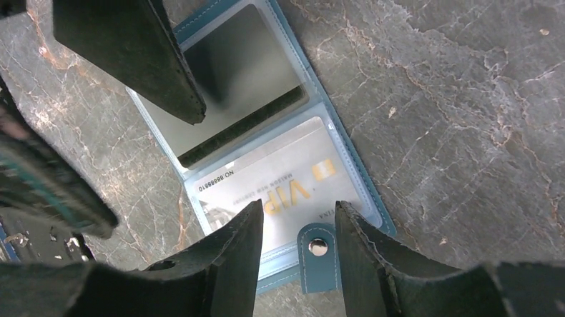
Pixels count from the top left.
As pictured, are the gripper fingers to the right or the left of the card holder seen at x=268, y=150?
Right
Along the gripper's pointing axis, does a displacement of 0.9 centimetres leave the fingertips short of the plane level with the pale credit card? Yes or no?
Yes
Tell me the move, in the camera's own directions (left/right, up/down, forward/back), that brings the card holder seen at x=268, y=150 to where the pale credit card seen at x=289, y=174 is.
Right: 1.1 centimetres / down: 1.3 centimetres / back: 0.2 centimetres
